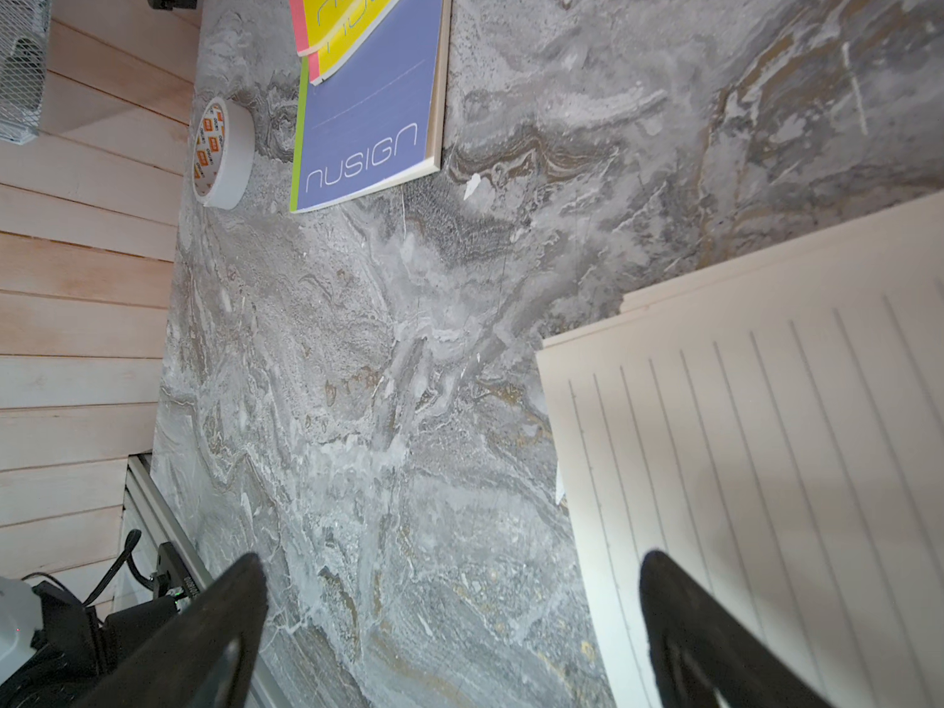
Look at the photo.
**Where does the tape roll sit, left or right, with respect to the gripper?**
Looks like left.

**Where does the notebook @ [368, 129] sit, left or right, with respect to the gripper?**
Looks like left.

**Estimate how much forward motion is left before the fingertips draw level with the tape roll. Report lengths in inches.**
It's 13.3 inches.

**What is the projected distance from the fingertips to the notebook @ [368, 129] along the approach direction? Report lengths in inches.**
About 8.7 inches, forward only.

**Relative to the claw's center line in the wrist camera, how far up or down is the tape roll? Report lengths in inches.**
Roughly 1.9 inches up.

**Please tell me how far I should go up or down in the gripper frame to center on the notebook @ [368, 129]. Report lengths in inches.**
Go 3.1 inches up.

